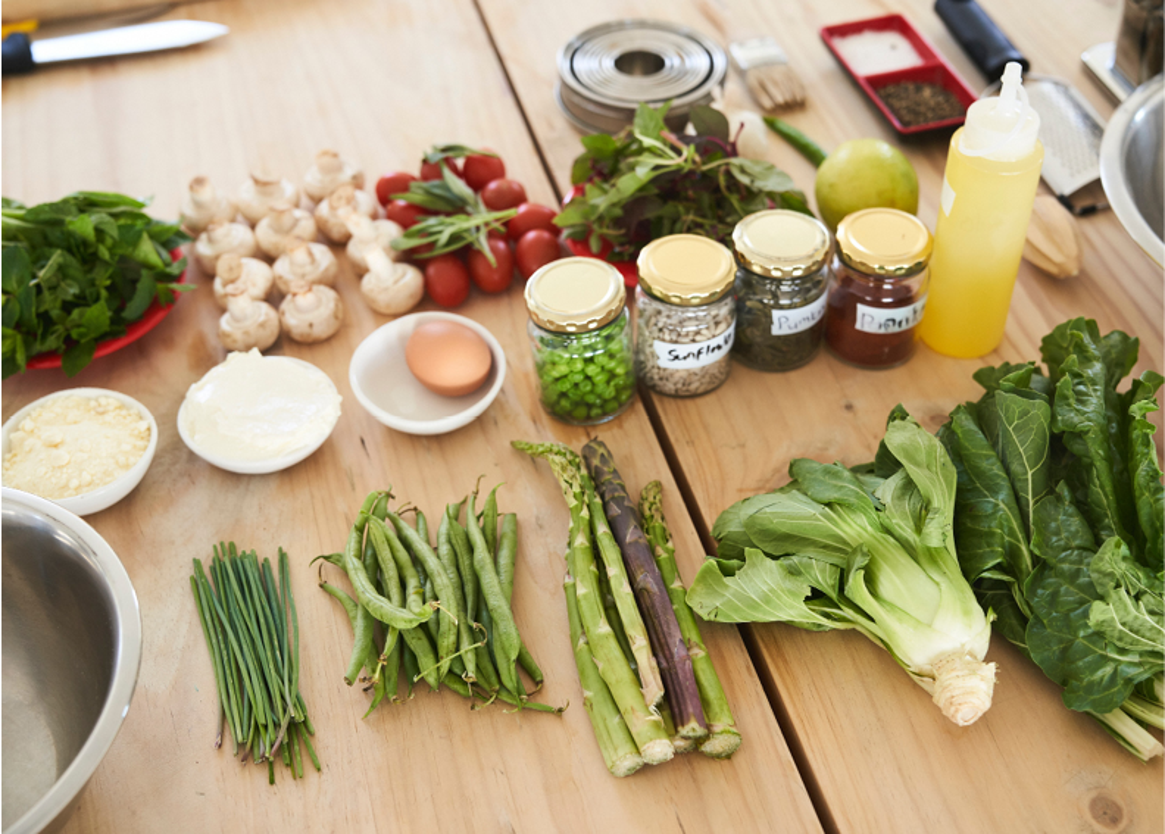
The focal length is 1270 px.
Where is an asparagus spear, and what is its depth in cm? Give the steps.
Position in the image: (593, 609)
Edges: (546, 444), (652, 762)
Size in the image = sqrt((652 - 546)^2 + (762 - 444)^2) = 335 px
Physical size: about 19.1 cm
Distance = focal length * physical size / size in the image = 1270 * 19.1 / 335 = 72.4 cm
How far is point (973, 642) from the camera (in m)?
0.69
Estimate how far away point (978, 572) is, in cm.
71.0
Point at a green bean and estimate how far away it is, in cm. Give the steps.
Position in the image: (494, 606)
Edges: (469, 496), (517, 690)
Size in the image = sqrt((517 - 469)^2 + (690 - 496)^2) = 200 px
Physical size: about 11.7 cm
Distance = focal length * physical size / size in the image = 1270 * 11.7 / 200 = 74.3 cm
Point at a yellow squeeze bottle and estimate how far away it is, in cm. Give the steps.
Position in the image: (983, 222)
Edges: (956, 355), (1015, 63)
Size in the image = sqrt((1015 - 956)^2 + (355 - 63)^2) = 298 px
Physical size: about 19.1 cm
Distance = focal length * physical size / size in the image = 1270 * 19.1 / 298 = 81.4 cm
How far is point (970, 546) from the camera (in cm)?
72.3
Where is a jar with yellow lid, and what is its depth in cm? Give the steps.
Position in the image: (581, 340)
Edges: (569, 258), (593, 424)
Size in the image = sqrt((593 - 569)^2 + (424 - 258)^2) = 168 px
Physical size: about 10.8 cm
Distance = focal length * physical size / size in the image = 1270 * 10.8 / 168 = 81.6 cm
